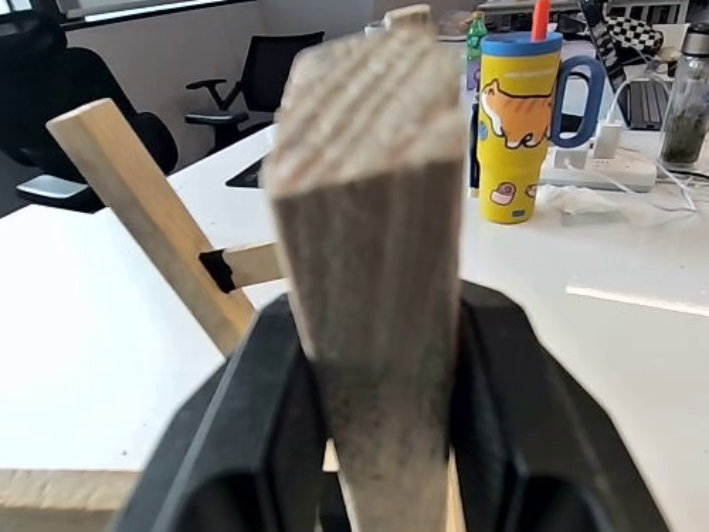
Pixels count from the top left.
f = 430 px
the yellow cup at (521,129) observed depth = 48 centimeters
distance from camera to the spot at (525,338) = 6 centimeters
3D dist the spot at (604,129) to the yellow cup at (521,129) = 22 centimeters
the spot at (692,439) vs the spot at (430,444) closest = the spot at (430,444)
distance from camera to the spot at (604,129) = 60 centimeters
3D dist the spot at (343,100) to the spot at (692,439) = 34 centimeters
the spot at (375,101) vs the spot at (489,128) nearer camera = the spot at (375,101)
